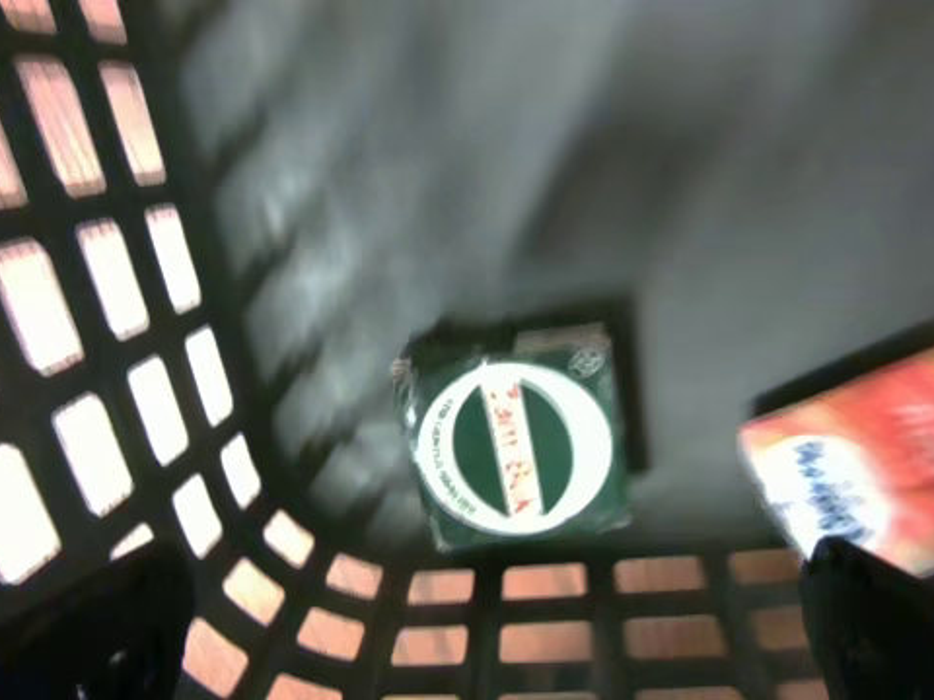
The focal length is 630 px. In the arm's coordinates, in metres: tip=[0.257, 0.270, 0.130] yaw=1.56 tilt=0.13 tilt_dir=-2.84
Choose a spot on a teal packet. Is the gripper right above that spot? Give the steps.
Teal packet: pixel (510, 409)
Where the gripper would land: (501, 372)
Error right in the image ~ 0.002 m
Error up in the image ~ -0.011 m
Image right, in the arm's axes = (cos(yaw), sin(yaw)) = (cos(1.56), sin(1.56)) = (0.011, 1.000)
Image up, in the arm's axes = (-sin(yaw), cos(yaw)) = (-1.000, 0.011)
Move = error right * image right + error up * image up = 0.002 * (0.011, 1.000) + (-0.011) * (-1.000, 0.011) = (0.011, 0.002) m
Goal = tip + move = (0.257, 0.270) + (0.011, 0.002) = (0.268, 0.272) m
Distance to move = sqrt(0.011**2 + 0.002**2) = 0.011 m
Lined up (within 0.02 m)? 0.011 < 0.02, so yes
